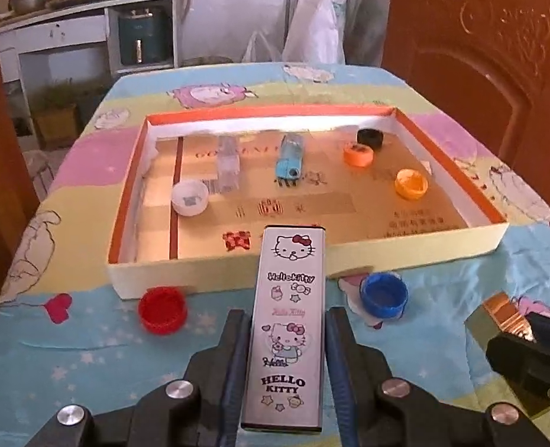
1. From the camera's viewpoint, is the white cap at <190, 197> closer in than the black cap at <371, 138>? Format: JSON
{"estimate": true}
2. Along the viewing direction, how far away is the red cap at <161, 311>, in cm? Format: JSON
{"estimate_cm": 21}
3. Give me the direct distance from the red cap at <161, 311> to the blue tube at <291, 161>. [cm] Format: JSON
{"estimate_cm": 18}
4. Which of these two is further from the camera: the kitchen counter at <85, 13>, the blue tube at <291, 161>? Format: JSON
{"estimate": "kitchen counter"}
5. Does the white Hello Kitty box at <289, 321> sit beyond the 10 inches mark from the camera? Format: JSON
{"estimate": false}
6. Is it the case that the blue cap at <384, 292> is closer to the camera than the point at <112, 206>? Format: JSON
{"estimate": true}
